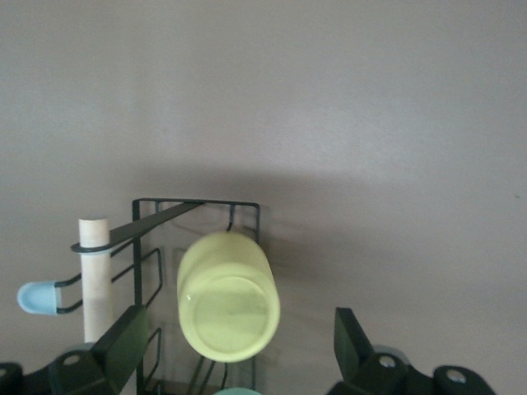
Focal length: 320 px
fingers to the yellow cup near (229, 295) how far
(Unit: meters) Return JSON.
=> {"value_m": 0.03}
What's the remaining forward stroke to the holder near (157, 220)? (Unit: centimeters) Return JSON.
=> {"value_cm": 8}
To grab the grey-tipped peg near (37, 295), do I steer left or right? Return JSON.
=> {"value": "left"}
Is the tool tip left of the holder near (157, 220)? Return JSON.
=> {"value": false}
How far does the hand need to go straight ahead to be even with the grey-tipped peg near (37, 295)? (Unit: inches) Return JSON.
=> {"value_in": 1}
